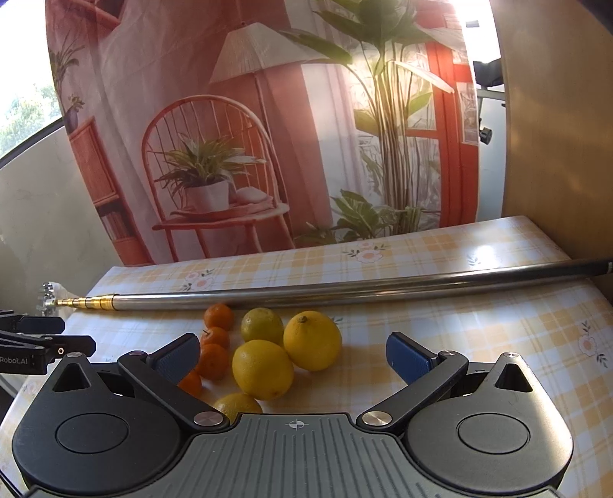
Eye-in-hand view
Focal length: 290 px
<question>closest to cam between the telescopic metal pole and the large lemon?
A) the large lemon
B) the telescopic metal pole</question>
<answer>A</answer>
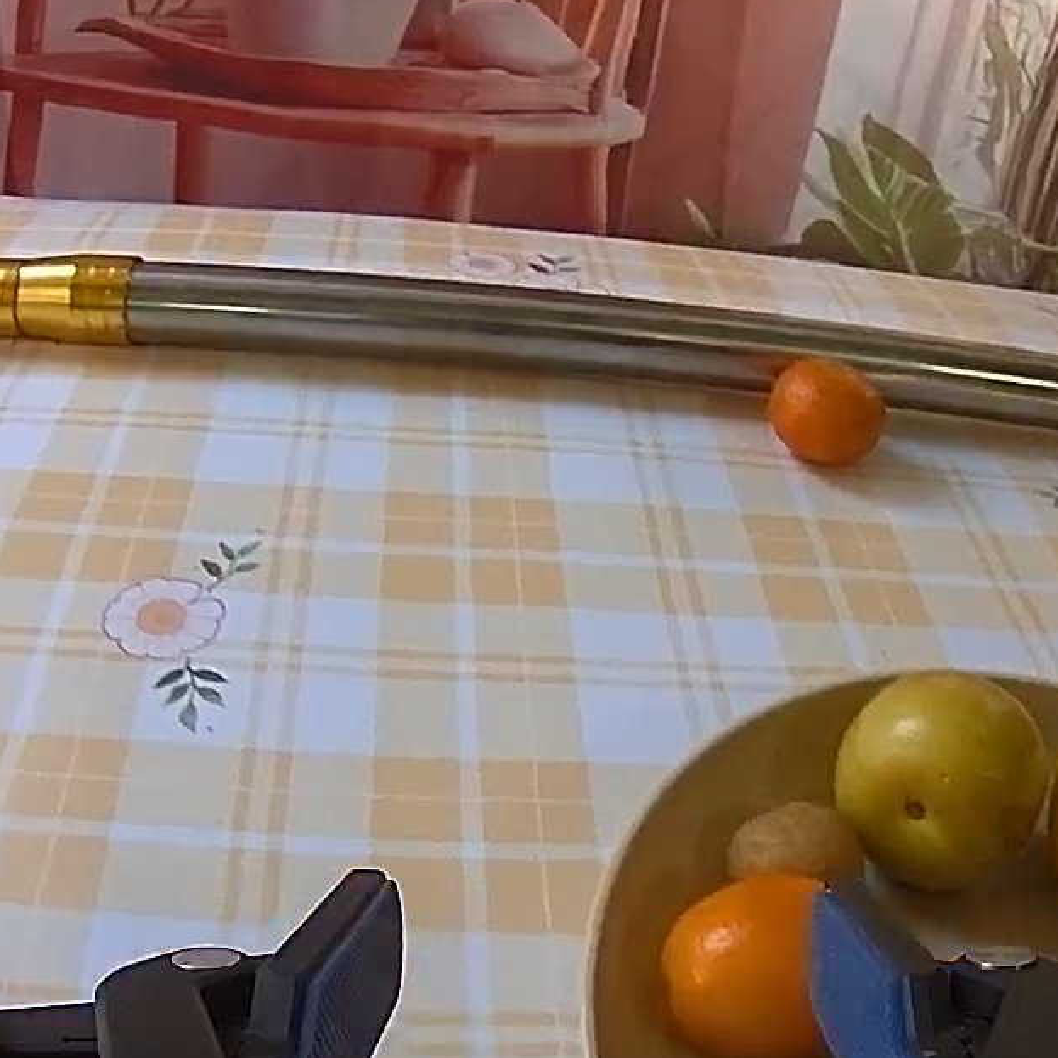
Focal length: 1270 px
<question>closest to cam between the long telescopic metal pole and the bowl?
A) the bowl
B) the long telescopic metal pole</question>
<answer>A</answer>
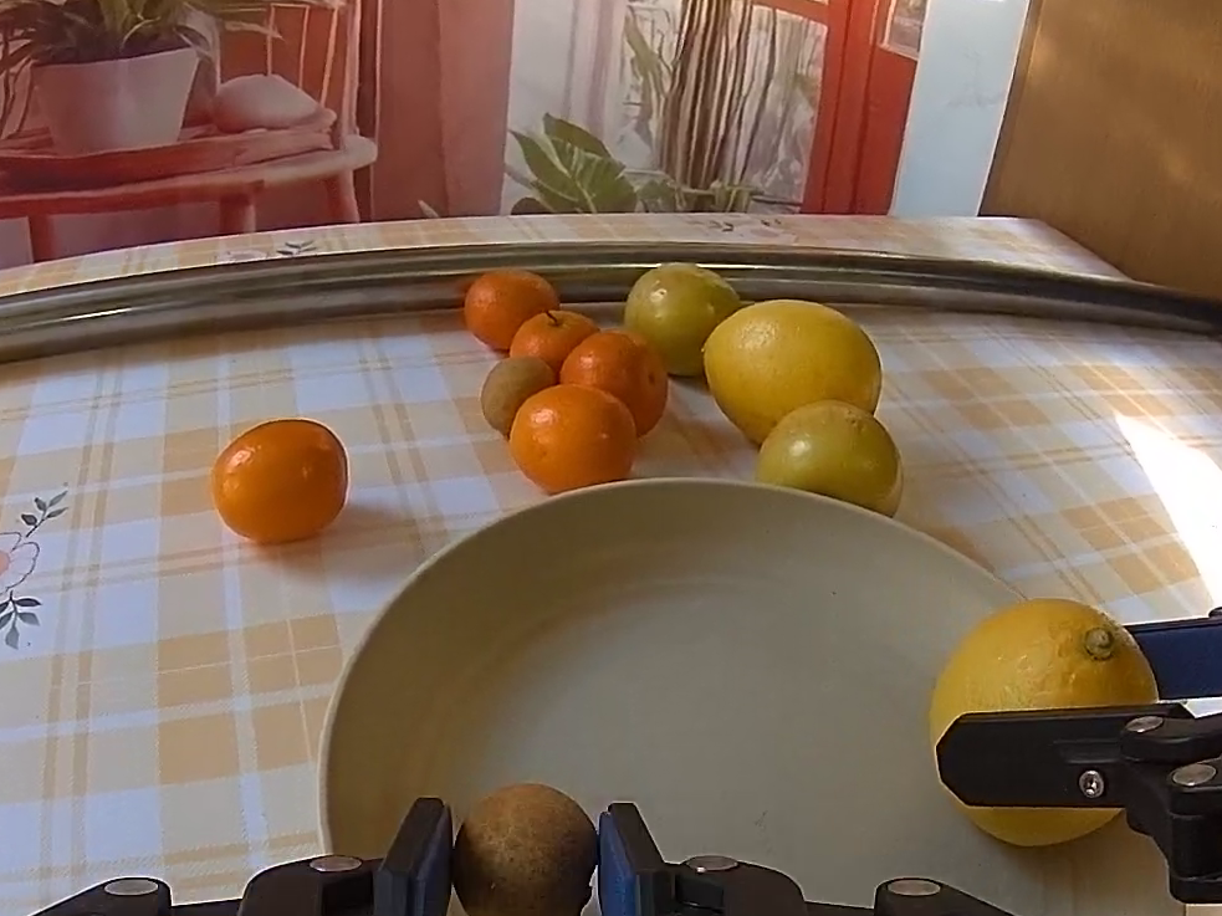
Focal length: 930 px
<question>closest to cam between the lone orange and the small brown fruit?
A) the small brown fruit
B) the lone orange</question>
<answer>A</answer>
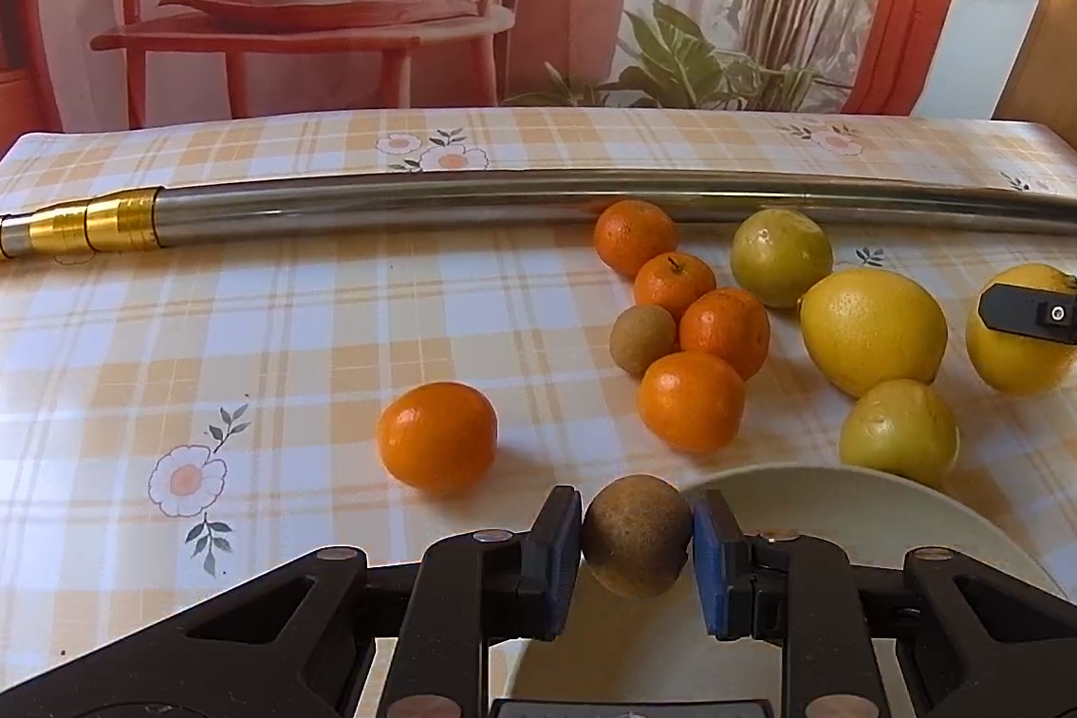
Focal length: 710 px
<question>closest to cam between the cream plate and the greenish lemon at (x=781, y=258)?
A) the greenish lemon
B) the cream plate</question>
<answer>B</answer>
